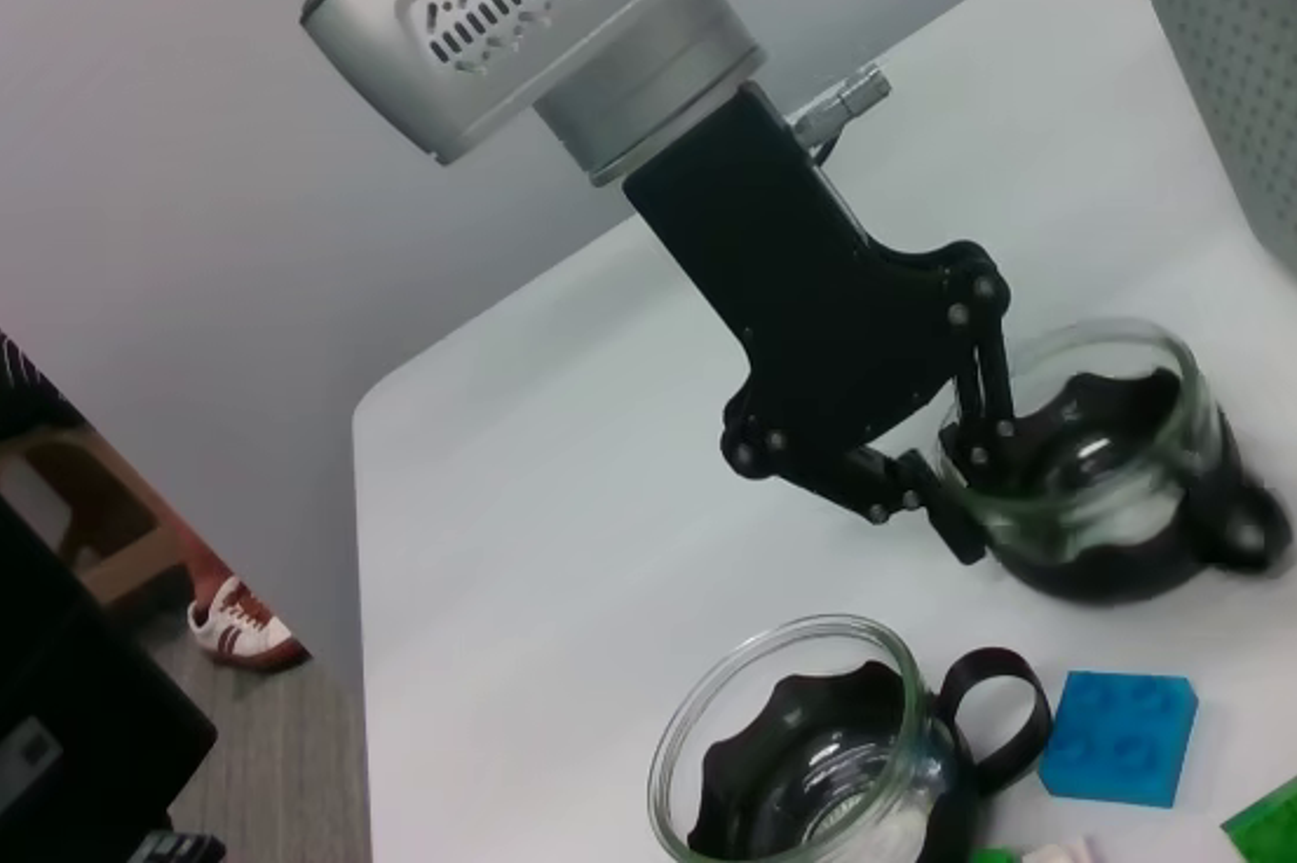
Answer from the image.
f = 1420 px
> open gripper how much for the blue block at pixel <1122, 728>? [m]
0.032 m.
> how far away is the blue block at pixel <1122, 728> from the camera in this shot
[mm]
346 mm.
